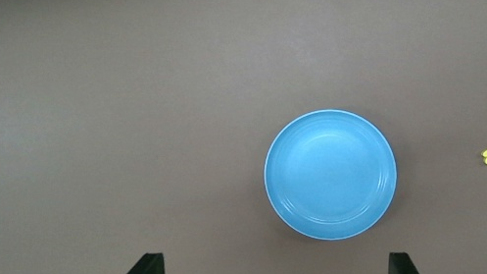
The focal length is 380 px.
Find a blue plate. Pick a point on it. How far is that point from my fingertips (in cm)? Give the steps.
Where the fingertips would meet: pixel (278, 261), depth ≈ 16.4 cm
Blue plate: pixel (330, 169), depth ≈ 58.7 cm
Ahead = object depth - fingertip depth = 58.7 - 16.4 = 42.3 cm
Right of the fingertips ≈ 5.5 cm
Down from the fingertips ≈ 1.8 cm
Total distance = √(ahead² + right² + down²) = √(42.3² + 5.5² + 1.8²) = 42.7 cm
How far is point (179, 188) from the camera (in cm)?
60.3
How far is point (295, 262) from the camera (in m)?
0.603
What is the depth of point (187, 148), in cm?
60.0
